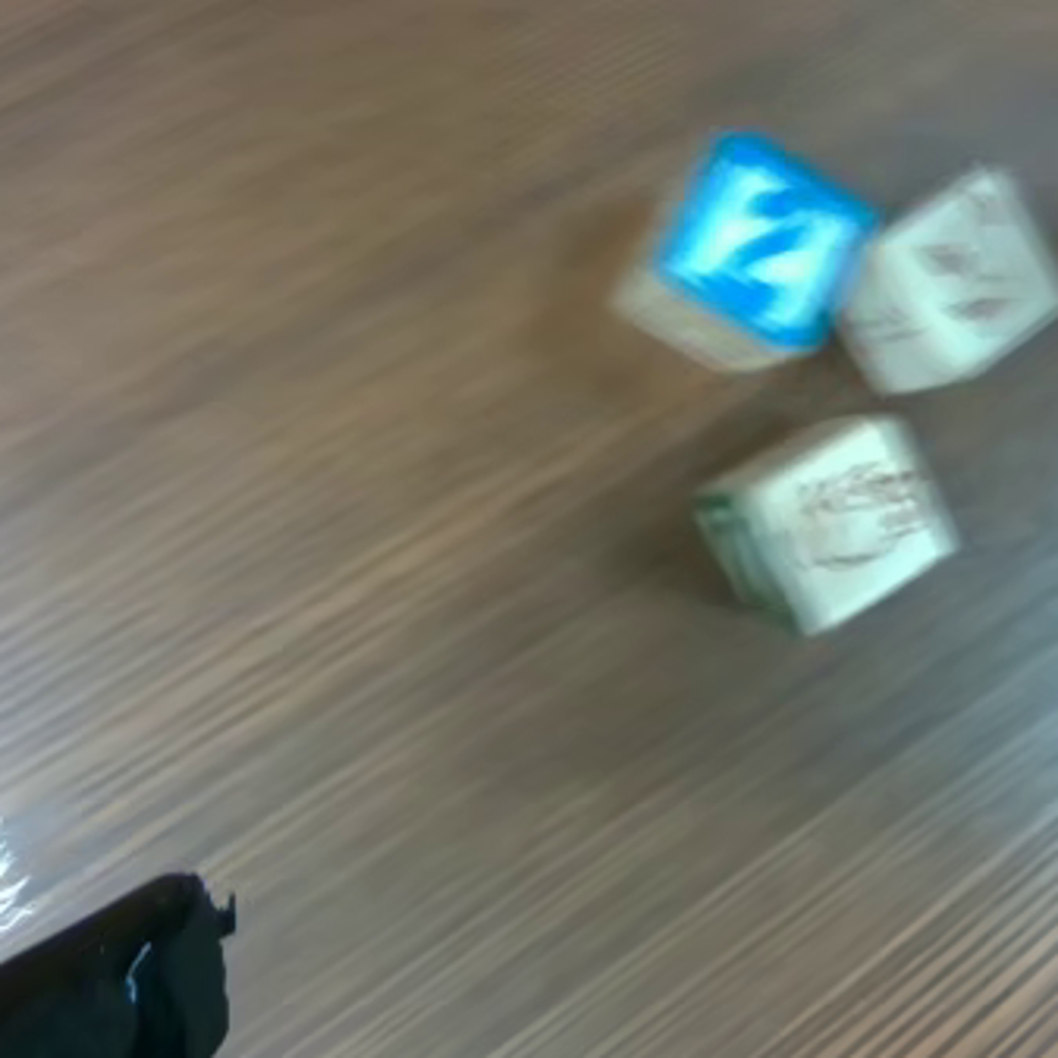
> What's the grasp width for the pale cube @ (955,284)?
The breadth of the pale cube @ (955,284) is about 4.4 cm.
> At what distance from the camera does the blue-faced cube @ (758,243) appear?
The distance from the camera to the blue-faced cube @ (758,243) is 17.4 cm.
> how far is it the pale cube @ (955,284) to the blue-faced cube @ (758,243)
A straight line from the pale cube @ (955,284) to the blue-faced cube @ (758,243) would be 3.9 cm long.
